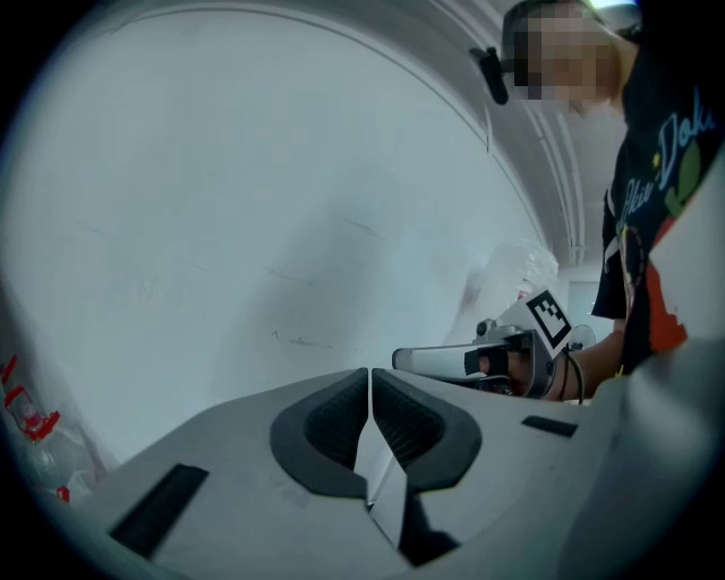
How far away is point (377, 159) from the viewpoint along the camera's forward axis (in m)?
0.413

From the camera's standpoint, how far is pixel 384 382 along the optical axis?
9.2cm

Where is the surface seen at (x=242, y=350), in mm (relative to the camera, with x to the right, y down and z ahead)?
(-243, 123, 293)

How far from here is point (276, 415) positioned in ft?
0.183

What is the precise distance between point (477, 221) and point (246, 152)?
0.797 meters

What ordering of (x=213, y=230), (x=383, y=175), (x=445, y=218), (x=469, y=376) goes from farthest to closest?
1. (x=445, y=218)
2. (x=383, y=175)
3. (x=213, y=230)
4. (x=469, y=376)

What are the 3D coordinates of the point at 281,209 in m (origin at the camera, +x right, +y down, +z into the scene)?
(-0.172, -0.170, 0.321)

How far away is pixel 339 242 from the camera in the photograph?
37.5 cm

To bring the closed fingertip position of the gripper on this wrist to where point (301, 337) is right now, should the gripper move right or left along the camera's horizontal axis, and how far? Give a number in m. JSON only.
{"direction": "left", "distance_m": 0.139}

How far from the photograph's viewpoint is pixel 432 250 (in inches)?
19.36

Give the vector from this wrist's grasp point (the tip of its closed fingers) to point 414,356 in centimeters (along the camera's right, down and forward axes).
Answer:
(3.6, 0.4, 3.0)

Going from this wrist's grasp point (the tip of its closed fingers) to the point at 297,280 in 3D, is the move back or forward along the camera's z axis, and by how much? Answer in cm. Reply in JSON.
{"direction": "forward", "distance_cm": 23.0}

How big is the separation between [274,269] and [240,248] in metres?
0.080

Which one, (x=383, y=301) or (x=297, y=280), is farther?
(x=383, y=301)

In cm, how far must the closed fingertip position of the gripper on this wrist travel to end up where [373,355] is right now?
32.7

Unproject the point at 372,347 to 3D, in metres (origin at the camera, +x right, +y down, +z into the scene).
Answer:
(0.022, 0.144, 0.415)

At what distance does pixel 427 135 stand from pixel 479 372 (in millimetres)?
782

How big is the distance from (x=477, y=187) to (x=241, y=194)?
874 mm

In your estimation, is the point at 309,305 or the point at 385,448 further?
the point at 385,448

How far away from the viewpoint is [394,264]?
0.436 m

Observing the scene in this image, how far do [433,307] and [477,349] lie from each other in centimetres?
38.5

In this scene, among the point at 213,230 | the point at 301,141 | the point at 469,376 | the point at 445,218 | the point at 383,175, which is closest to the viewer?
the point at 469,376

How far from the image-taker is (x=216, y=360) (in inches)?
10.57

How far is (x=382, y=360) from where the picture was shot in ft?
1.403

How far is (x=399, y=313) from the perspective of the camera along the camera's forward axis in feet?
1.462

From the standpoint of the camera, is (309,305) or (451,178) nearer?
(309,305)

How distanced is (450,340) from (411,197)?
1.566 ft
